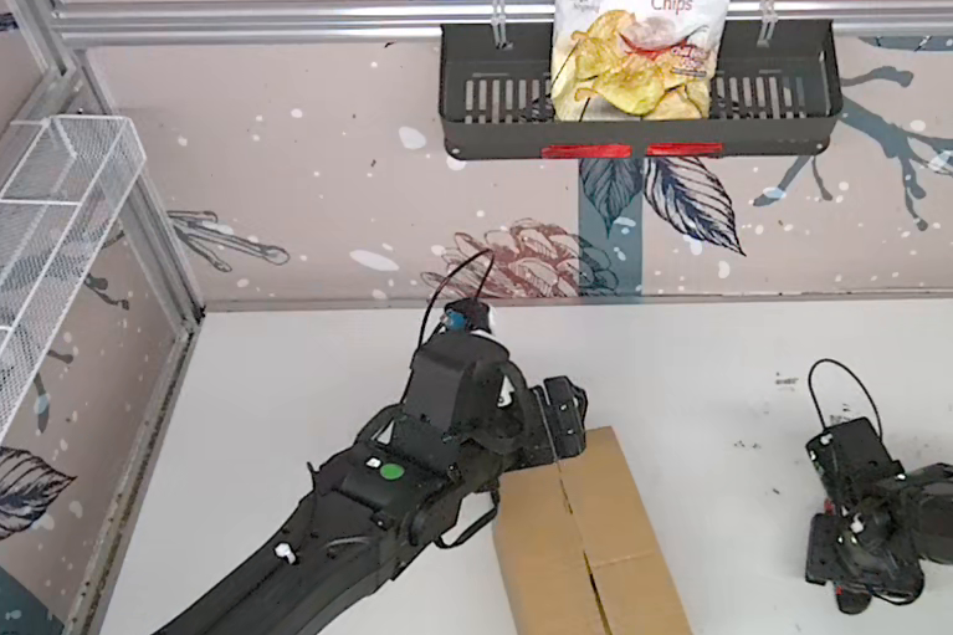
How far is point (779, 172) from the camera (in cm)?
115.3
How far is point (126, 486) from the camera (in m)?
1.11
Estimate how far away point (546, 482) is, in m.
0.86
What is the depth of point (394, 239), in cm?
120.9
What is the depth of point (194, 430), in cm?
112.6
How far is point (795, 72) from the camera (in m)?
0.96
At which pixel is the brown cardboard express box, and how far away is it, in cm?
(605, 625), 76.3 cm
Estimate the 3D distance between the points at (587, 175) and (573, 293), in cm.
19.1
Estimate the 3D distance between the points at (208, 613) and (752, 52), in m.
0.75
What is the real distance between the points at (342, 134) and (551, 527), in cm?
55.9
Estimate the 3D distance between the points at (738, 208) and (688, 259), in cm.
10.8
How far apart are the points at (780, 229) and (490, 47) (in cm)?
47.7
